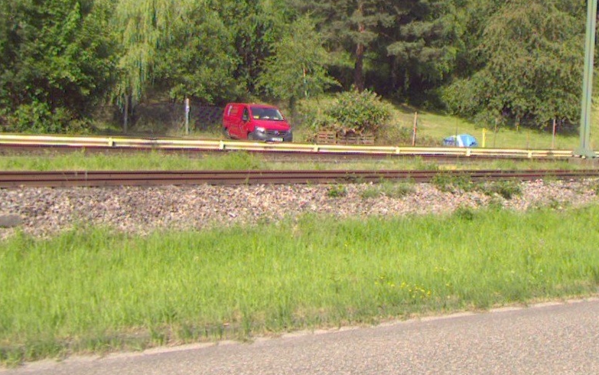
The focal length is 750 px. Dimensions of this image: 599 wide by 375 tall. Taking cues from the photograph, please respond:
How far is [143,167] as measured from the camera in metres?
13.9

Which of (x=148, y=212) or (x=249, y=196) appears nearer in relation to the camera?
(x=148, y=212)

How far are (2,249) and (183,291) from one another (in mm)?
2958

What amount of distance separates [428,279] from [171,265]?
9.04ft

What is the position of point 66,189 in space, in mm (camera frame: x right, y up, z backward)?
(-3262, -28, -10461)

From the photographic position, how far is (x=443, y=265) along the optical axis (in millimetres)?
8557

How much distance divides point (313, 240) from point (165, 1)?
31.2 m

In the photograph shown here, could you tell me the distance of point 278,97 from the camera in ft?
149

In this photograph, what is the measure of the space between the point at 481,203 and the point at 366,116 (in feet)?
79.8

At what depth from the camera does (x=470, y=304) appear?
307 inches

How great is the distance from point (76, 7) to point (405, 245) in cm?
2089

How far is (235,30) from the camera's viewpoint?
47691 millimetres

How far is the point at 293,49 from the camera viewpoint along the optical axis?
41.7 meters

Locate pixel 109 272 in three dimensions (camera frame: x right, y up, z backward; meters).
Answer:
(-2.05, -0.87, -8.08)

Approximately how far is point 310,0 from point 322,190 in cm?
4054

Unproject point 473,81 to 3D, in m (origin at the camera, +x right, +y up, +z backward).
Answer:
(12.59, 7.45, -54.90)

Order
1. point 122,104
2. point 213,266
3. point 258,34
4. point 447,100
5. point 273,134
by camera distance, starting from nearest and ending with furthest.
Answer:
point 213,266, point 273,134, point 122,104, point 258,34, point 447,100

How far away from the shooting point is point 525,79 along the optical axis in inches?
2219

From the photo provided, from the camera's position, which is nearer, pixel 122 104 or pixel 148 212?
pixel 148 212

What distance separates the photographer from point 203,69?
125 ft

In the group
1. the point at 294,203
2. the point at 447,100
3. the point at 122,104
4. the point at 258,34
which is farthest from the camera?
the point at 447,100

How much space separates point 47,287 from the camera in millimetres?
6922

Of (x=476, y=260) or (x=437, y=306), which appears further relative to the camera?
(x=476, y=260)
